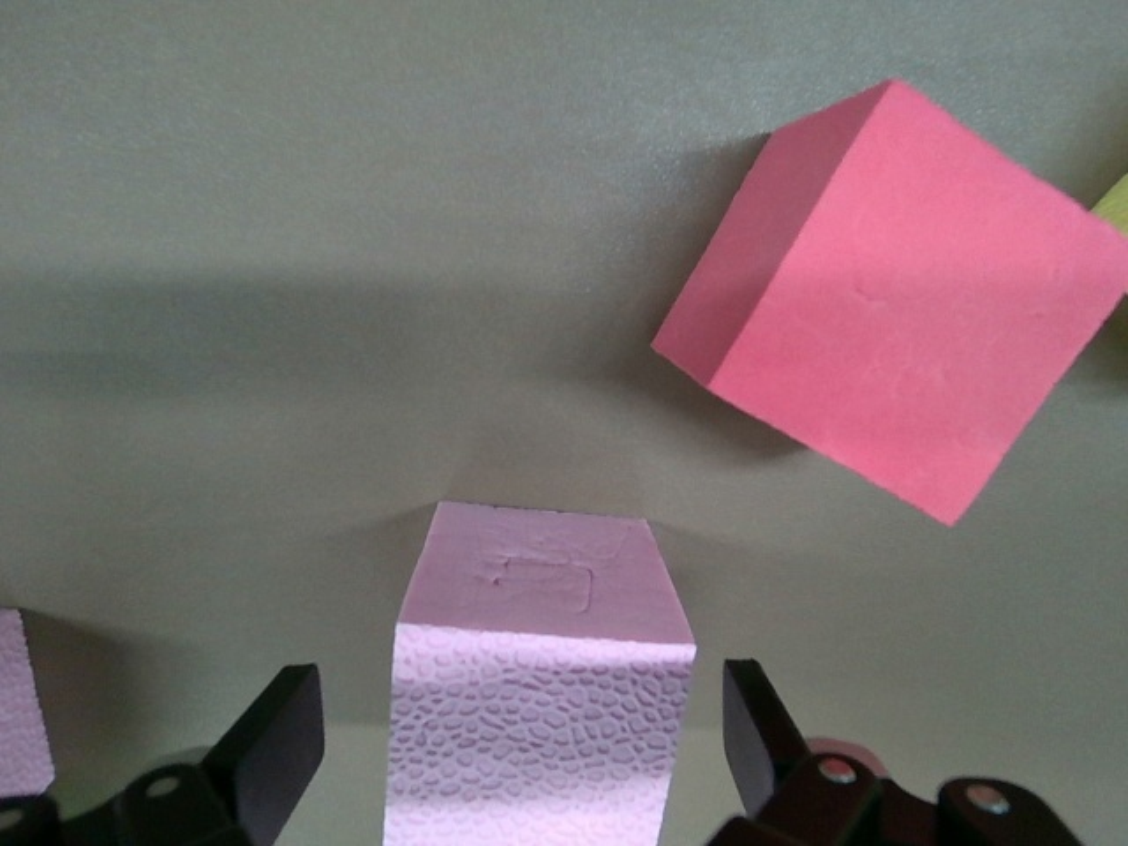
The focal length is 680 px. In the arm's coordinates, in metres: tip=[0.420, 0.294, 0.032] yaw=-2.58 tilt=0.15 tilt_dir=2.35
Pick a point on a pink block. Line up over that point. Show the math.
Pink block: pixel (894, 291)
Going straight down, the gripper lands at: (523, 674)
Offset right in the image ~ 0.071 m
Offset up in the image ~ 0.091 m
Image right, in the arm's axes = (cos(yaw), sin(yaw)) = (cos(-2.58), sin(-2.58)) = (-0.846, -0.533)
Image up, in the arm's axes = (-sin(yaw), cos(yaw)) = (0.533, -0.846)
Move = offset right * image right + offset up * image up = 0.071 * (-0.846, -0.533) + 0.091 * (0.533, -0.846) = (-0.012, -0.115) m
Target = tip + move = (0.420, 0.294) + (-0.012, -0.115) = (0.408, 0.179) m
Distance to move = sqrt((-0.012)**2 + (-0.115)**2) = 0.116 m
Lined up before the move (within 0.02 m)? 0.116 >= 0.02, so no
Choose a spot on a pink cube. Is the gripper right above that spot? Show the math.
Pink cube: pixel (37, 774)
Going straight down, the gripper lands at: (523, 674)
Offset right in the image ~ -0.146 m
Offset up in the image ~ -0.050 m
Image right, in the arm's axes = (cos(yaw), sin(yaw)) = (cos(-2.58), sin(-2.58)) = (-0.846, -0.533)
Image up, in the arm's axes = (-sin(yaw), cos(yaw)) = (0.533, -0.846)
Move = offset right * image right + offset up * image up = -0.146 * (-0.846, -0.533) + (-0.050) * (0.533, -0.846) = (0.097, 0.120) m
Target = tip + move = (0.420, 0.294) + (0.097, 0.120) = (0.517, 0.414) m
Distance to move = sqrt(0.097**2 + 0.120**2) = 0.154 m
Lined up (within 0.02 m)? 0.154 >= 0.02, so no
